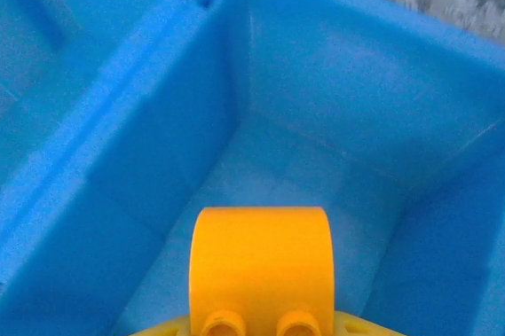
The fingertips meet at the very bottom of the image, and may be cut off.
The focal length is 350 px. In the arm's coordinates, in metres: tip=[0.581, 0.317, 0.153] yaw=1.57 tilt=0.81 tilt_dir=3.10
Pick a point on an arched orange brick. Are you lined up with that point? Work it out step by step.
Arched orange brick: pixel (260, 263)
Spot straight below the gripper: (260, 331)
Error right in the image ≈ 0.000 m
Error up in the image ≈ 0.013 m
Image right, in the arm's axes = (cos(yaw), sin(yaw)) = (cos(1.57), sin(1.57)) = (0.001, 1.000)
Image up, in the arm's axes = (-sin(yaw), cos(yaw)) = (-1.000, 0.001)
Move = error right · image right + error up · image up = 0.000 · (0.001, 1.000) + 0.013 · (-1.000, 0.001) = (-0.013, 0.000) m
Target = tip + move = (0.581, 0.317) + (-0.013, 0.000) = (0.568, 0.317) m
Length of the move = √((-0.013)² + 0.000²) = 0.013 m
Lined up (within 0.02 m)? 0.013 < 0.02, so yes
